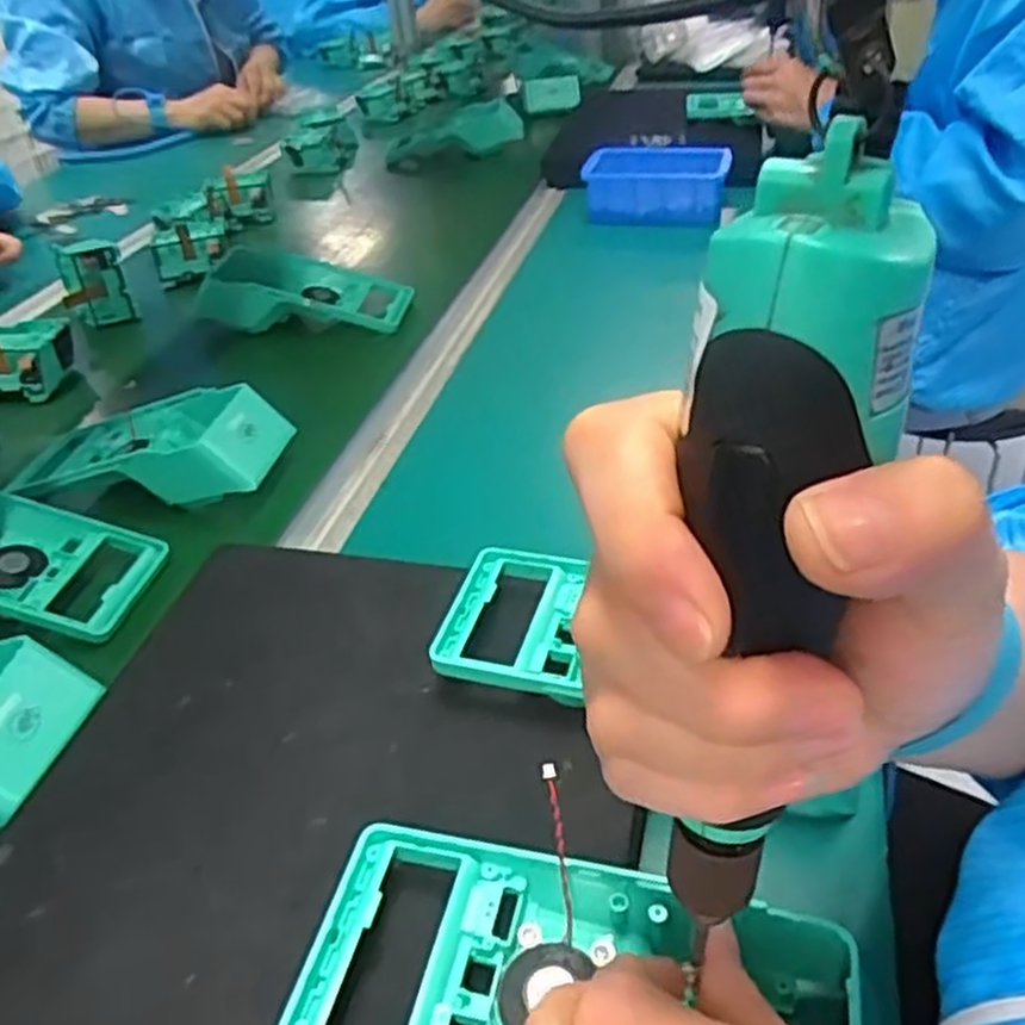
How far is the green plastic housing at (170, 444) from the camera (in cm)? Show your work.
Edges: (9, 488), (294, 426)
Actual size ≈ 19.5 cm
Apparent size = sqrt((294 - 9)^2 + (488 - 426)^2) = 292 px
Focal length ≈ 900 px
Depth = focal length * actual size / apparent size = 900 * 19.5 / 292 = 60.1 cm
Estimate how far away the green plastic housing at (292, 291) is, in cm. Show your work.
Edges: (200, 284), (409, 308)
Actual size ≈ 18.7 cm
Apparent size = sqrt((409 - 200)^2 + (308 - 284)^2) = 210 px
Depth = focal length * actual size / apparent size = 900 * 18.7 / 210 = 80.1 cm
